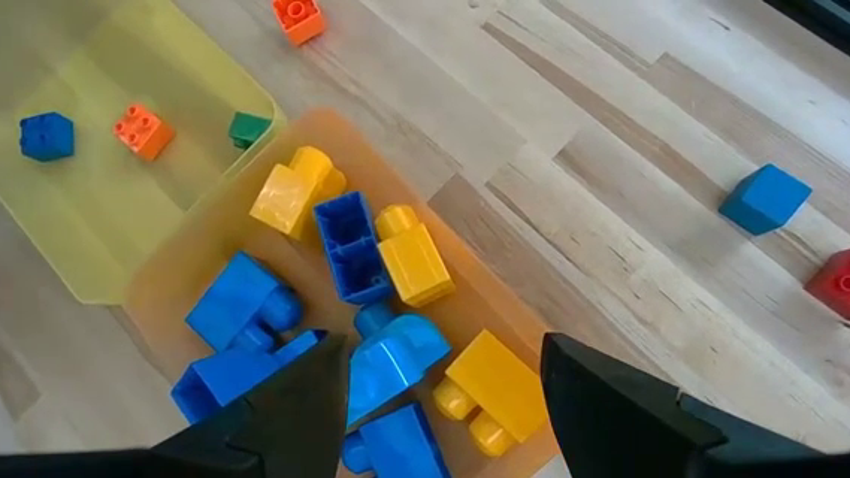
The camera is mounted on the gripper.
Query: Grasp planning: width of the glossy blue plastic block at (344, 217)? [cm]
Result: It measures about 3.2 centimetres.
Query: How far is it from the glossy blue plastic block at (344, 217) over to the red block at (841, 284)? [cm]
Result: 30.7 centimetres or so.
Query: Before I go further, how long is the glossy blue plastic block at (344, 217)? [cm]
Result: Roughly 6.9 centimetres.
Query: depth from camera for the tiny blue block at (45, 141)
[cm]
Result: It's roughly 39.4 centimetres from the lens.
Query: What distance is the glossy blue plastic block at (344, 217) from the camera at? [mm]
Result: That's 314 millimetres.
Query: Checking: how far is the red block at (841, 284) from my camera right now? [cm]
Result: Depth: 29.0 centimetres.
